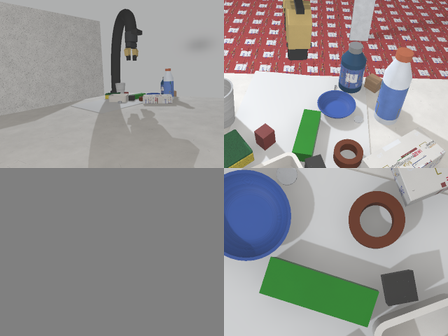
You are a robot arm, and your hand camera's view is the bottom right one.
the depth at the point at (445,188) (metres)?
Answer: 0.327
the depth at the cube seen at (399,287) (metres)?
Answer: 0.330
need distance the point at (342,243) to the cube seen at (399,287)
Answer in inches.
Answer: 2.9
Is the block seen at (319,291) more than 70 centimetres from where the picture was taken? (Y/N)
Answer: N
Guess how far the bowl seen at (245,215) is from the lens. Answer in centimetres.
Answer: 36.2
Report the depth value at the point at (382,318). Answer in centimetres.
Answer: 34.4
